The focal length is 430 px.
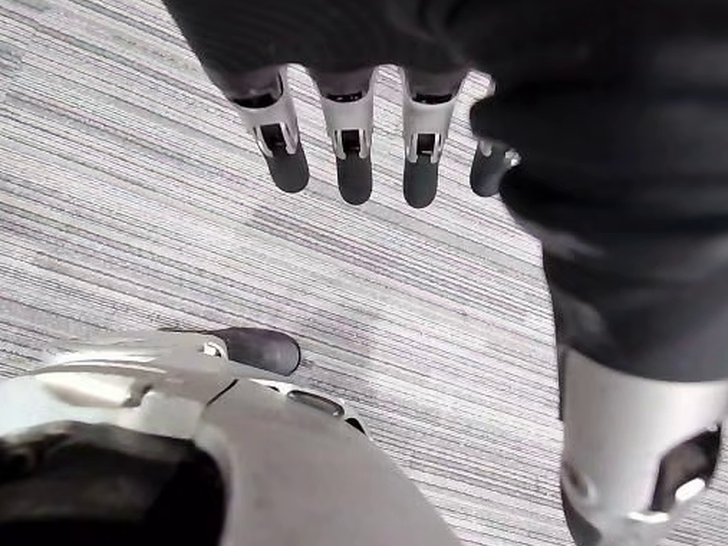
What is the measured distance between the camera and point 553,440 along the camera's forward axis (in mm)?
632

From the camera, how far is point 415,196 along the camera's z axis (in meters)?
0.203

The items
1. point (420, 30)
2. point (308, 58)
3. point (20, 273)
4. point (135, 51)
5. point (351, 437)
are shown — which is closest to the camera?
point (420, 30)

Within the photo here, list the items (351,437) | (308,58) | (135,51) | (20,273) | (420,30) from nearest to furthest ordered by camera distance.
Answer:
(420,30)
(308,58)
(351,437)
(20,273)
(135,51)

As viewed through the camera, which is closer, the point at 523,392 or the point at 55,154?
the point at 55,154

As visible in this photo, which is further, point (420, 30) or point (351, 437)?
point (351, 437)

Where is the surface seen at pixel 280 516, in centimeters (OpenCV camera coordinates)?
(-1.8, 5.3, 9.4)

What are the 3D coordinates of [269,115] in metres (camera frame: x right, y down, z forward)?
(-0.029, -0.049, 0.143)

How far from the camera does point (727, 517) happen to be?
658mm

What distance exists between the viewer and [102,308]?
549 mm

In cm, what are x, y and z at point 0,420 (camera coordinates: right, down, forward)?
(-11.1, 4.6, 14.2)

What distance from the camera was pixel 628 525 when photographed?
3.14 inches

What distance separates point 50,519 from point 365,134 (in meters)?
0.139

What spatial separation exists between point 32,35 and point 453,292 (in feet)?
2.027

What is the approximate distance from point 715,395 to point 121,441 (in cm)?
13.9

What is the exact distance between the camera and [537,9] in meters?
0.050

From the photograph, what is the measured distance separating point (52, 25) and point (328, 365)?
21.16 inches

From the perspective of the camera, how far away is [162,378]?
0.178 metres

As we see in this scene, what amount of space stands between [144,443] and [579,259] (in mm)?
121

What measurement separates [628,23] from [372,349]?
0.577 metres

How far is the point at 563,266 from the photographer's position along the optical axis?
0.215ft

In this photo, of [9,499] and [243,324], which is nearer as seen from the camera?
[9,499]

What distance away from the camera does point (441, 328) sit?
62.4cm
